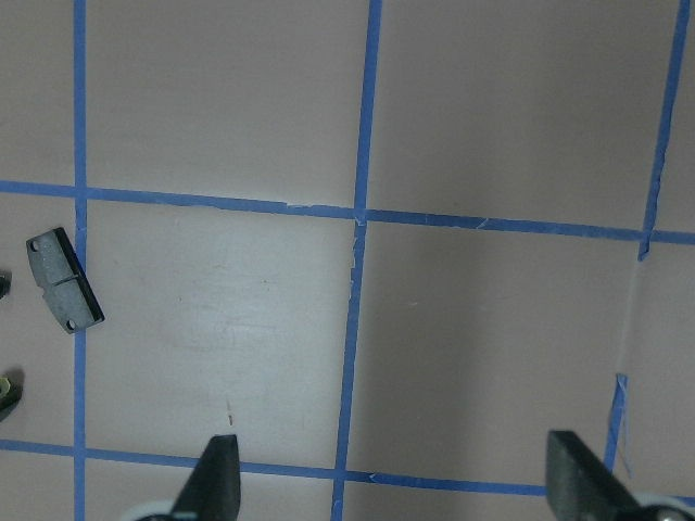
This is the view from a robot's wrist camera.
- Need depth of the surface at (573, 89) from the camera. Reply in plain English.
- Approximately 41 cm.
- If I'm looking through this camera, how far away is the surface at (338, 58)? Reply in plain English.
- The surface at (338, 58) sits about 41 cm away.
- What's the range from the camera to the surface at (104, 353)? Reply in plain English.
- Roughly 45 cm from the viewpoint.
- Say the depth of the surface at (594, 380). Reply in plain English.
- Looks like 45 cm.
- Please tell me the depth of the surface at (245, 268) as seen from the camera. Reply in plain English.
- 44 cm.
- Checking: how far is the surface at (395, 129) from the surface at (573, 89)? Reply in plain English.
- Around 15 cm, point to point.
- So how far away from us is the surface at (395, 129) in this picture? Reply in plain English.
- About 42 cm.
